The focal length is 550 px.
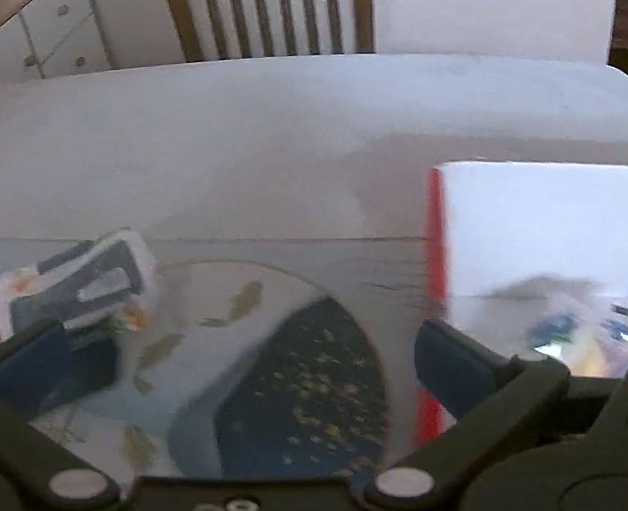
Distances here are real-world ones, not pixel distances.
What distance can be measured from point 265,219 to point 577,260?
23.9 centimetres

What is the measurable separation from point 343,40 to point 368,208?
899mm

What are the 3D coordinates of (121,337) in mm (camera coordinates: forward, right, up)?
(366, -132, -59)

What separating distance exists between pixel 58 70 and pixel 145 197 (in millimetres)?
816

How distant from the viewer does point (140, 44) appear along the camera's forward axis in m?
1.279

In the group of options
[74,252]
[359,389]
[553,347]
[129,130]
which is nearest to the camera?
[553,347]

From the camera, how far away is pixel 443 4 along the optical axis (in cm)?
115.4

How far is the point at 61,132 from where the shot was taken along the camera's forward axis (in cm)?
56.6

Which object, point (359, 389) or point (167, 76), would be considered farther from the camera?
point (167, 76)

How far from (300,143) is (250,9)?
813 mm

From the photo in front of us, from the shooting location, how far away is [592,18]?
1.134 m

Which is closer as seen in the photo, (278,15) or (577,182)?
(577,182)

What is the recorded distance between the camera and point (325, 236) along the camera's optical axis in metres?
0.420

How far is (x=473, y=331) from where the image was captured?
1.117 ft

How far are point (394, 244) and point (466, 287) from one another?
0.243 ft

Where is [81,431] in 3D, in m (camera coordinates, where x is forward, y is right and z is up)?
(0.316, -0.144, -0.115)

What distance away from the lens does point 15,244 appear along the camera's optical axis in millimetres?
443

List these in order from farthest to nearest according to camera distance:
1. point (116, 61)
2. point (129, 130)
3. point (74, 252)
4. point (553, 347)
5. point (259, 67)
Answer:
point (116, 61), point (259, 67), point (129, 130), point (74, 252), point (553, 347)

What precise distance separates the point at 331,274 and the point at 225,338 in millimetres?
87

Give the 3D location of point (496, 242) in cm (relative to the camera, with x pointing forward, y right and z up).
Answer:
(32.2, 11.1, 0.6)

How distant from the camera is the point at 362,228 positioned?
42.1 cm

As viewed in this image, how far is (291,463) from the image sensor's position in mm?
297

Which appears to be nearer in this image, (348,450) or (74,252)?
(348,450)
